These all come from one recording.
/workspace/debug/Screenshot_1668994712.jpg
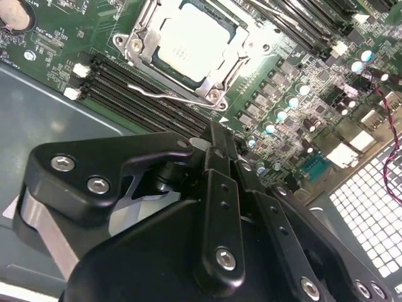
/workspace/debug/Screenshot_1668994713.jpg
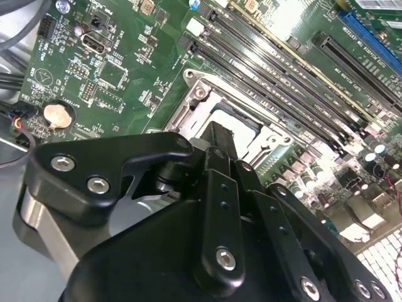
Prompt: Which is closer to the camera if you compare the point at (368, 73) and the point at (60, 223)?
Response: point at (60, 223)

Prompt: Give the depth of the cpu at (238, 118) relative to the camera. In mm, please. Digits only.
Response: 187

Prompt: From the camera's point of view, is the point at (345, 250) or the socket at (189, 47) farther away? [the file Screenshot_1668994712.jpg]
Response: socket at (189, 47)

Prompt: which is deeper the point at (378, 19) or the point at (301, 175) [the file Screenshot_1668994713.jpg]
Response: point at (301, 175)

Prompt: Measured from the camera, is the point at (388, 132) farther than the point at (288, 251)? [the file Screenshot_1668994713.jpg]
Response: Yes.

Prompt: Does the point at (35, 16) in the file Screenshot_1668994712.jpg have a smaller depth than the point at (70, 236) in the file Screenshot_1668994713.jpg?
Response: No.

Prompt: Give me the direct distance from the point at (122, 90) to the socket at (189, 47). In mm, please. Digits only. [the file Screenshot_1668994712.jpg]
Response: 64

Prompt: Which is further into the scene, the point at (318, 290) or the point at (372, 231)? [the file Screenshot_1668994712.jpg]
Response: point at (372, 231)

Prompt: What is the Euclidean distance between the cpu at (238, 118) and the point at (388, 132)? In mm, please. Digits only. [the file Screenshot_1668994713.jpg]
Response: 128

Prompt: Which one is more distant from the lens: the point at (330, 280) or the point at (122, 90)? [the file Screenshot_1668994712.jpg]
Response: point at (122, 90)

